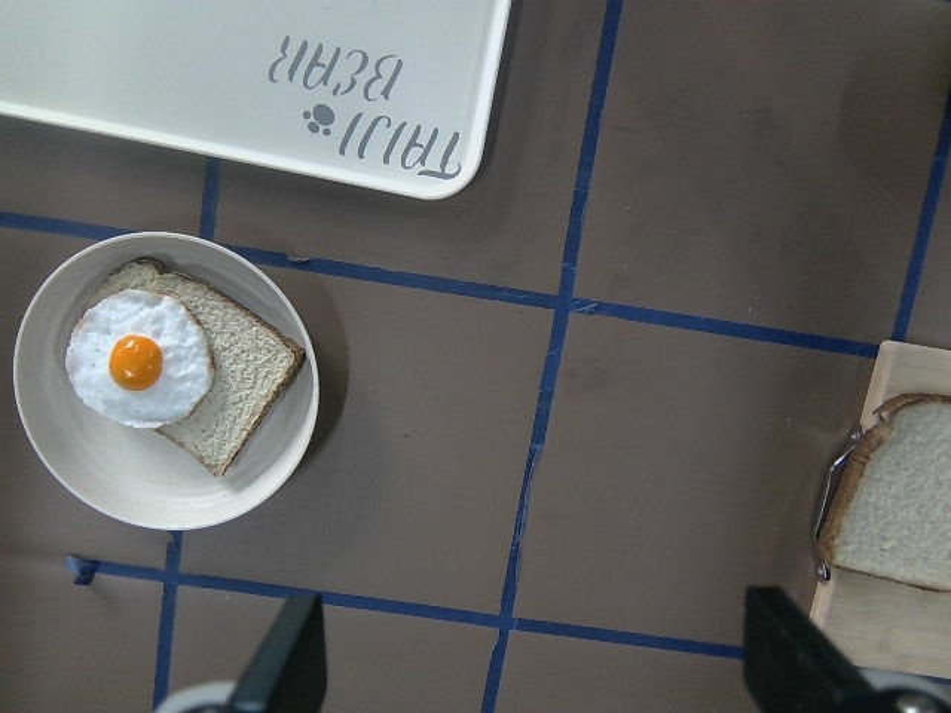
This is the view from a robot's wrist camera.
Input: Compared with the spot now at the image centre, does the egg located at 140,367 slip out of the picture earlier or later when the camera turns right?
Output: earlier
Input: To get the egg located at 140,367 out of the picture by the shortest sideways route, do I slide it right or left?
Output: left
